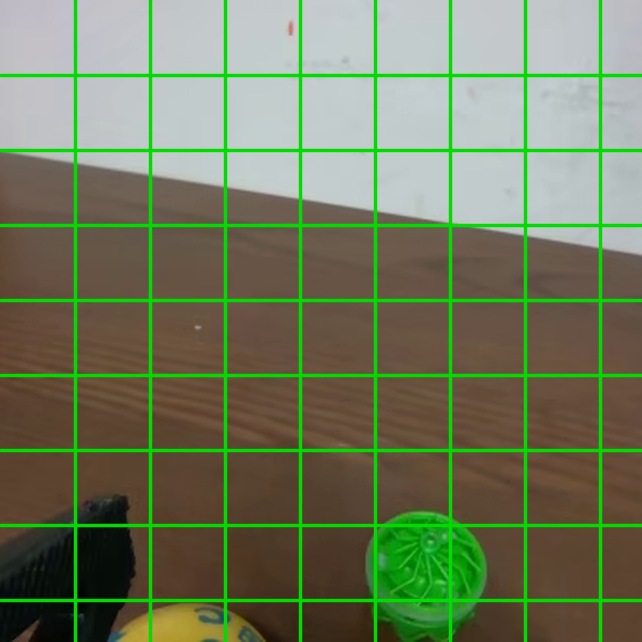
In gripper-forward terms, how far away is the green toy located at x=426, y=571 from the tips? 9.7 centimeters ahead.
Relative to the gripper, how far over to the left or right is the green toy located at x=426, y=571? From here, 1.1 centimeters right.
